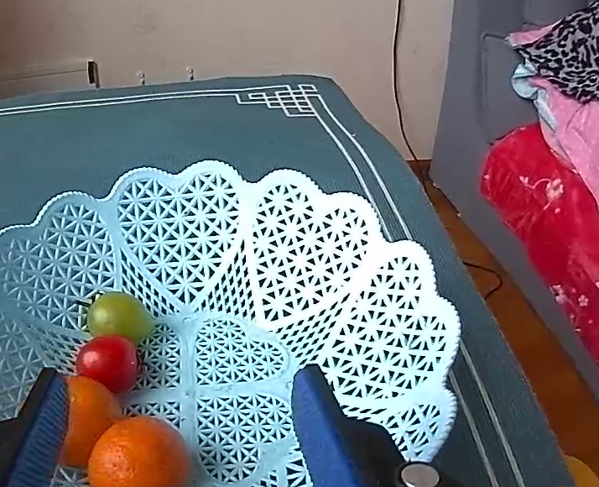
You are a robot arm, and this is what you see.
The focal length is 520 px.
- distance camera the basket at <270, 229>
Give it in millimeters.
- 268 mm
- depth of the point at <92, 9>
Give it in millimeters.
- 1213 mm
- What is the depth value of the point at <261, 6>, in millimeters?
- 1352 mm
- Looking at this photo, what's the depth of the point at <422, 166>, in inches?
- 71.7 in
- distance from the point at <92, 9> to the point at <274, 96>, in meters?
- 1.006 m
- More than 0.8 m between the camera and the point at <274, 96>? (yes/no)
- no
